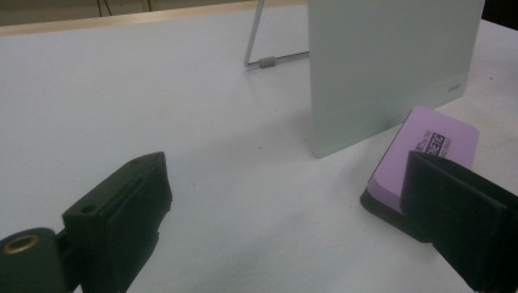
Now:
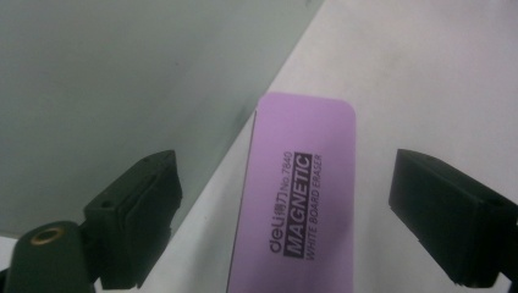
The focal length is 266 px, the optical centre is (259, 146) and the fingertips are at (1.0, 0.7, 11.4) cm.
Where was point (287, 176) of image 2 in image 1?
[427, 139]
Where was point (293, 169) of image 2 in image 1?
[431, 137]
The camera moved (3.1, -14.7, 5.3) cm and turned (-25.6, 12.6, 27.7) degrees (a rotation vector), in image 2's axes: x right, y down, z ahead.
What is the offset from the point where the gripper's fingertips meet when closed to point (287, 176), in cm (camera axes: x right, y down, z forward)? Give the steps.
Same point in image 1: (427, 139)
Lens distortion: small
Without the rotation = (427, 139) rotated by (25.6, -12.6, -27.7) degrees = (324, -52)
Disparity in y = -52 - 176 = -228 px
Pixels from centre = -52 - 146 = -198 px
Depth = (focal length × move down - pixels from centre × move ahead) / disparity = (266 × (-14.7) - (-198) × 5.3) / (-228) = (-3910.2 - (-1049.4)) / (-228) = -2860.8 / (-228) = 12.5 cm
Right of the camera = (x - centre x) × depth / focal length = (287 - 259) × 12.5 / 266 = 1.3 cm
Down from the camera = (y - centre y) × depth / focal length = (176 - 146) × 12.5 / 266 = 1.4 cm
Offset = (right, down, depth) - fingertips = (1.3, 1.4, 12.5) - (1.0, 0.7, 11.4) = (0.3, 0.7, 1.1) cm
Would the fingertips close on that exact spot? maybe
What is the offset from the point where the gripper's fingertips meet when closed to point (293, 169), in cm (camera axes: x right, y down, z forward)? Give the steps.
Same point in image 1: (431, 137)
Lens distortion: small
Without the rotation = (431, 137) rotated by (25.6, -12.6, -27.7) degrees = (327, -56)
Disparity in y = -56 - 169 = -225 px
Pixels from centre = -56 - 146 = -202 px
Depth = (focal length × move down - pixels from centre × move ahead) / disparity = (266 × (-14.7) - (-202) × 5.3) / (-225) = (-3910.2 - (-1070.6)) / (-225) = -2839.6 / (-225) = 12.6 cm
Right of the camera = (x - centre x) × depth / focal length = (293 - 259) × 12.6 / 266 = 1.6 cm
Down from the camera = (y - centre y) × depth / focal length = (169 - 146) × 12.6 / 266 = 1.1 cm
Offset = (right, down, depth) - fingertips = (1.6, 1.1, 12.6) - (1.0, 0.7, 11.4) = (0.6, 0.4, 1.2) cm
Would the fingertips close on that exact spot? maybe
